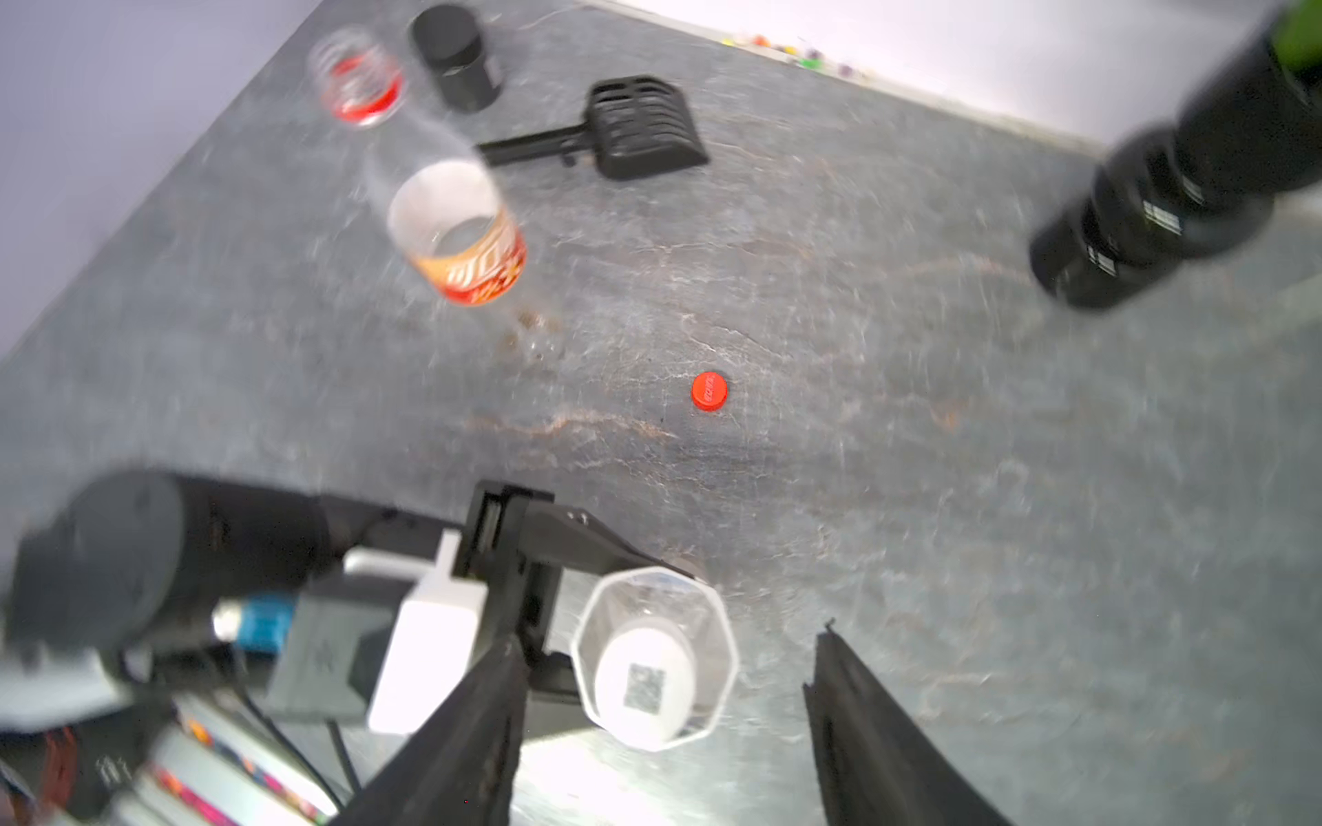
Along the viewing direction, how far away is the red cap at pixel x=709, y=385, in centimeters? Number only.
38.2
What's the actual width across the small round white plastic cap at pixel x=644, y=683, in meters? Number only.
0.030
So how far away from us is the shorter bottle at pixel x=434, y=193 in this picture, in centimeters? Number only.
22.7
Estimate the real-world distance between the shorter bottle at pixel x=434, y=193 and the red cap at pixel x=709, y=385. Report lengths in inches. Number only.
9.1
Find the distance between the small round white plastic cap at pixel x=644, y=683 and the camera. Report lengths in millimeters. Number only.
135
